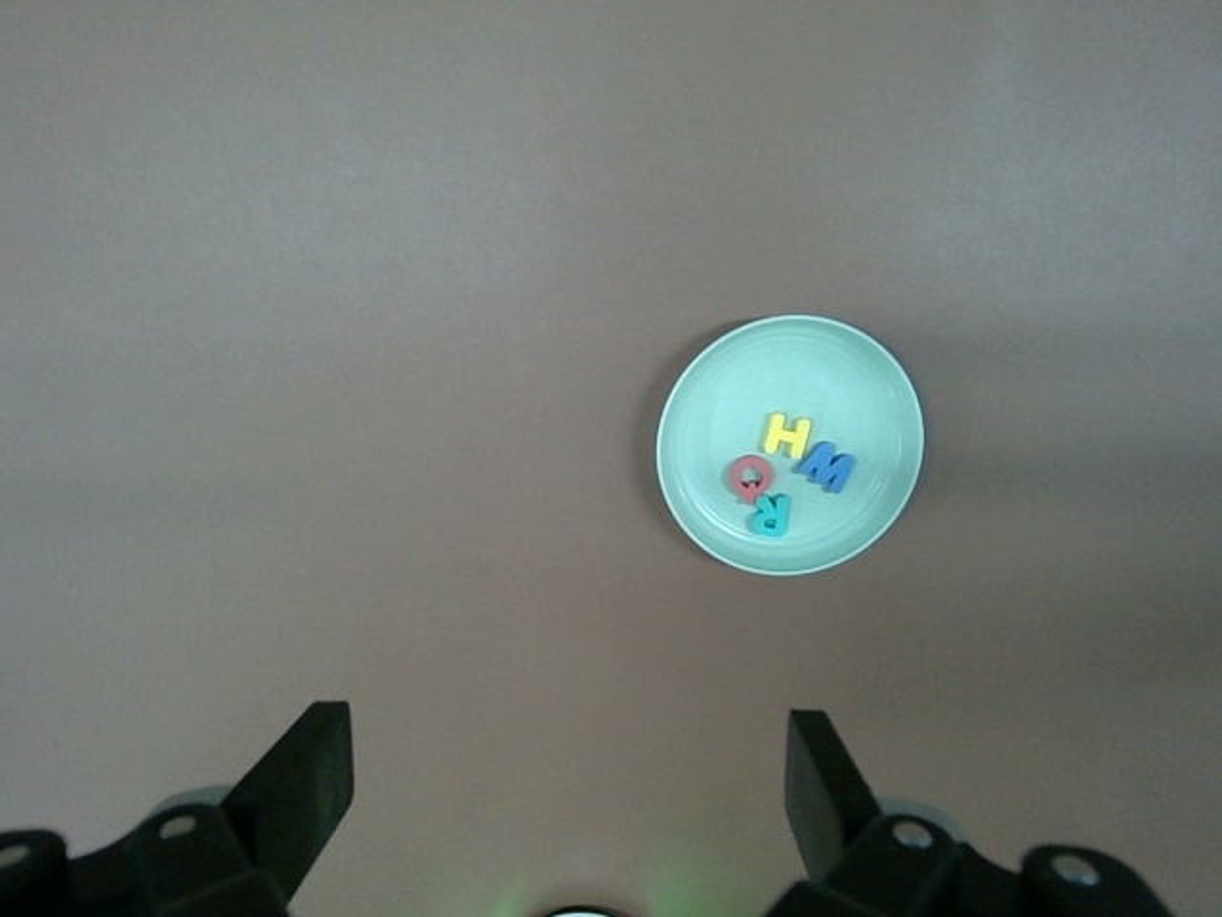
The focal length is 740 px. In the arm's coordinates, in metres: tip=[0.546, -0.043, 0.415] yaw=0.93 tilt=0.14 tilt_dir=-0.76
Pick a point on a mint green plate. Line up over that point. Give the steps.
Mint green plate: pixel (812, 367)
Where the gripper would land: (612, 426)
Offset right in the image: about 0.152 m
Offset up in the image: about 0.044 m
Image right, in the arm's axes = (cos(yaw), sin(yaw)) = (cos(0.93), sin(0.93)) = (0.598, 0.802)
Image up, in the arm's axes = (-sin(yaw), cos(yaw)) = (-0.802, 0.598)
Move = offset right * image right + offset up * image up = 0.152 * (0.598, 0.802) + 0.044 * (-0.802, 0.598) = (0.056, 0.148) m
Target = tip + move = (0.546, -0.043) + (0.056, 0.148) = (0.602, 0.105) m
Distance to move = sqrt(0.056^2 + 0.148^2) = 0.158 m
Lined up already (within 0.02 m)? 0.158 >= 0.02, so no
